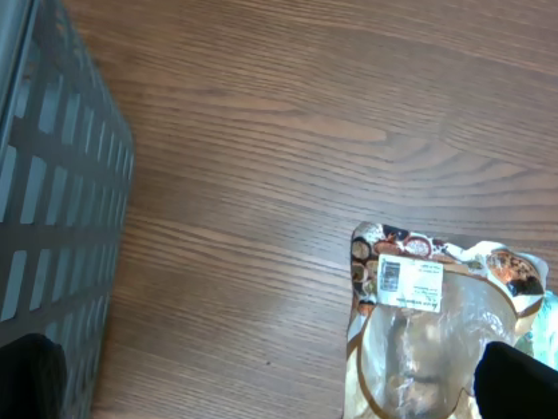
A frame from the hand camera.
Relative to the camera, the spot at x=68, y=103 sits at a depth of 183 mm.
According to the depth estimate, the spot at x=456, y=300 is 331 mm from the camera.
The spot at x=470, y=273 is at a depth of 335 mm.
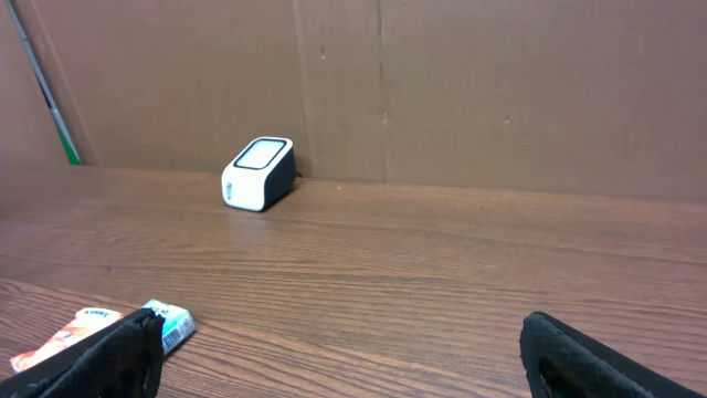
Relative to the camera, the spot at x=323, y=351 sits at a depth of 318 mm.
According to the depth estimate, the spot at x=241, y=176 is 575 mm from the camera.
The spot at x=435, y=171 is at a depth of 620 mm.
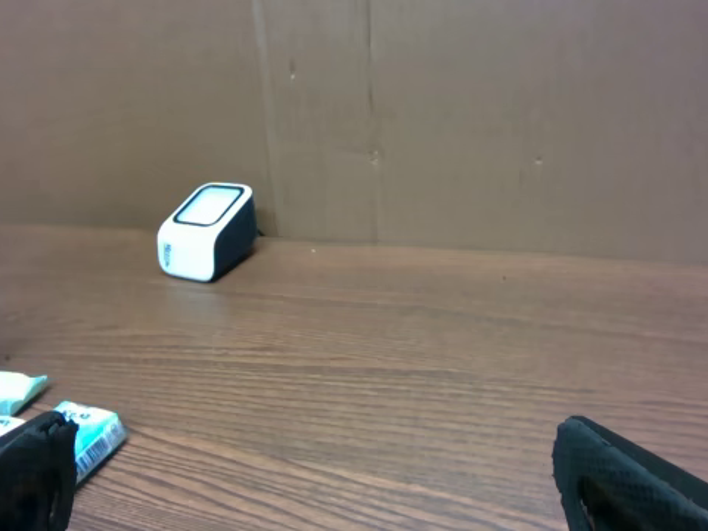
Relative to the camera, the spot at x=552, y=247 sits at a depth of 600 mm.
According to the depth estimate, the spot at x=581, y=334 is 444 mm from the camera.
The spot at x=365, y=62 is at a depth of 565 mm.
